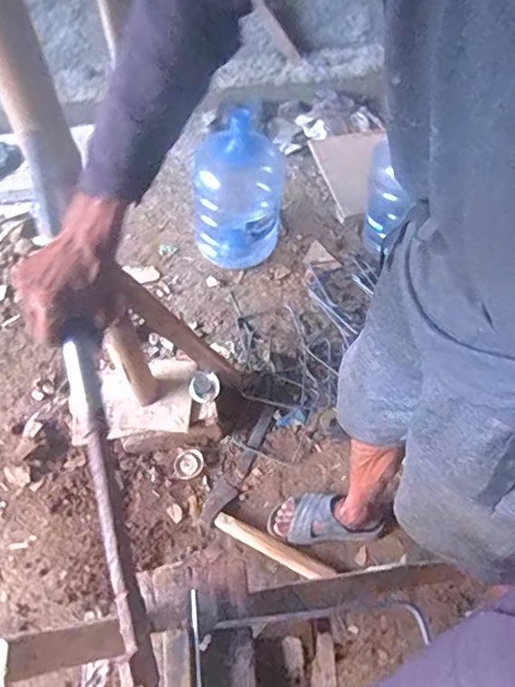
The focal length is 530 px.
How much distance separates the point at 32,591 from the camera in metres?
1.197

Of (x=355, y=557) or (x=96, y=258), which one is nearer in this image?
(x=96, y=258)

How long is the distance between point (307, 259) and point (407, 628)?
114.8 centimetres

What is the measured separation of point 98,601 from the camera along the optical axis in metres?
1.177

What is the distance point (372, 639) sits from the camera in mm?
1196

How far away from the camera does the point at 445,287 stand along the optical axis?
1.612 ft

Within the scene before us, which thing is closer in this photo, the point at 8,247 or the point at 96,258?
the point at 96,258

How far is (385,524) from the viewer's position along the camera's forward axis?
1.333 m

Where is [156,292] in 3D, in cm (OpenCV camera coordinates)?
(-33.4, -16.8, 173.9)

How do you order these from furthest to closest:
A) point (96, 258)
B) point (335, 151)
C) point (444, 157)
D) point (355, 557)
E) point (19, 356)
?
point (335, 151) → point (19, 356) → point (355, 557) → point (96, 258) → point (444, 157)

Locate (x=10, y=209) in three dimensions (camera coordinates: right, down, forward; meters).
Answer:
(-0.896, -0.486, 1.898)

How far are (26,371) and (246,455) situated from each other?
0.692 m

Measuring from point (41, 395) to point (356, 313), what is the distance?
3.236ft

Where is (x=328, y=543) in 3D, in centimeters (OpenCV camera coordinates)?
(17.4, 49.3, 132.8)

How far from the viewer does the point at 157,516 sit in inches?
52.07

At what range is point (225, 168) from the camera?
4.997ft

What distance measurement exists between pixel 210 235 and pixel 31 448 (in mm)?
868

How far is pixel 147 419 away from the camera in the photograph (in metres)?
1.301

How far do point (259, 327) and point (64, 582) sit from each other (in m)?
0.878

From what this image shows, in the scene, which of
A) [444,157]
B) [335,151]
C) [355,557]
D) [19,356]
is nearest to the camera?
[444,157]

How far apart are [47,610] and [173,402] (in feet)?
1.728

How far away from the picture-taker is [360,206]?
201.4 cm

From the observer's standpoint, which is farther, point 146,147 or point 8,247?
point 8,247
